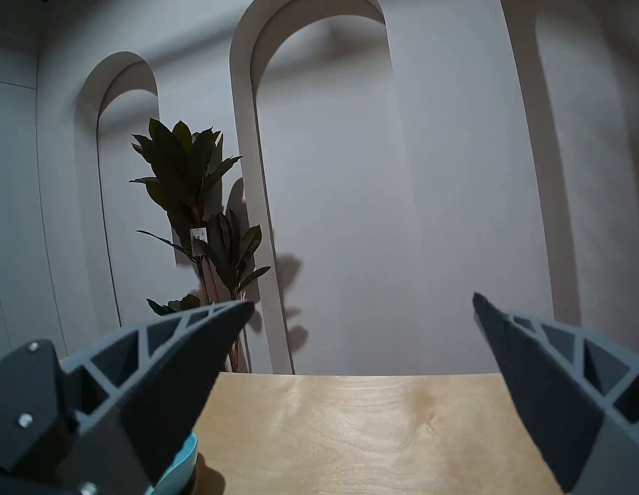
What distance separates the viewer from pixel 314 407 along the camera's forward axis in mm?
460

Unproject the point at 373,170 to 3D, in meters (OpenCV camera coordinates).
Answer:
(0.252, -0.369, 1.634)

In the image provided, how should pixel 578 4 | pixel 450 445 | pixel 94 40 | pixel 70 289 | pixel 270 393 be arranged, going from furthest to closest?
1. pixel 70 289
2. pixel 94 40
3. pixel 578 4
4. pixel 270 393
5. pixel 450 445

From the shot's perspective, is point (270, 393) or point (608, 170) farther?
point (608, 170)

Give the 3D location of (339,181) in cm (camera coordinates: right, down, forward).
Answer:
(9.0, -32.7, 171.1)

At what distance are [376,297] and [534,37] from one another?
4.709 feet

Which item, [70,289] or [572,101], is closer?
[572,101]

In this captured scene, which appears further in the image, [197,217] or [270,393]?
[197,217]

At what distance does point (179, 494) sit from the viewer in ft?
1.01

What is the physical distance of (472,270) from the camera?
1.34 meters

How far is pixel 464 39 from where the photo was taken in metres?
1.24

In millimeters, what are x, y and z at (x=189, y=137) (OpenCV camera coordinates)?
(-560, -459, 1445)

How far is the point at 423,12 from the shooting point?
1.28 m

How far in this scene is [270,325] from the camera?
5.907 feet

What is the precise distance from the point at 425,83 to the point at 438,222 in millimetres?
584

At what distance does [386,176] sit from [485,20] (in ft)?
2.62

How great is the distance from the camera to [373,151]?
5.323ft

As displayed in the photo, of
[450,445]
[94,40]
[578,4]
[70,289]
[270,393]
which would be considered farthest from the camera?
[70,289]

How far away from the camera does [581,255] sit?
4.370 feet

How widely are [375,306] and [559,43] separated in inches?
59.35

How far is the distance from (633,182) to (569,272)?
0.48 meters

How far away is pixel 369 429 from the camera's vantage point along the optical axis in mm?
386

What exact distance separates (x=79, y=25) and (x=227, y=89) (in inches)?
58.29
